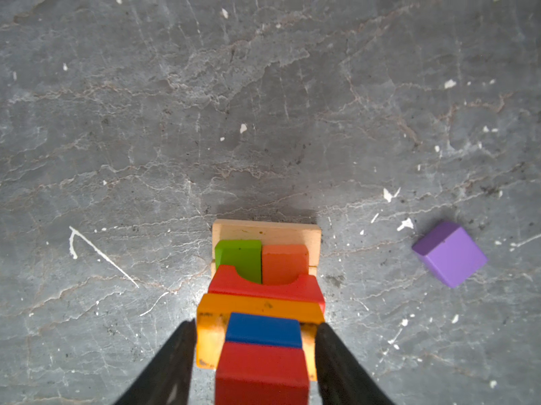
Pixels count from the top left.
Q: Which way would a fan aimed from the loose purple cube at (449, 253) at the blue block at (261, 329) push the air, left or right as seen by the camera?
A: left
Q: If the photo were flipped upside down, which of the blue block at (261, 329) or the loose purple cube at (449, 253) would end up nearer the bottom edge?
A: the loose purple cube
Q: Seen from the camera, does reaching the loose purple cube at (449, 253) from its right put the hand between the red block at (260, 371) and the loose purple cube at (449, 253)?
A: no
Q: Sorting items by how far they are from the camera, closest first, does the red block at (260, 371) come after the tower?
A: no
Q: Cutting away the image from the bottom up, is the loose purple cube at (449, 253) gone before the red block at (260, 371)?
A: no
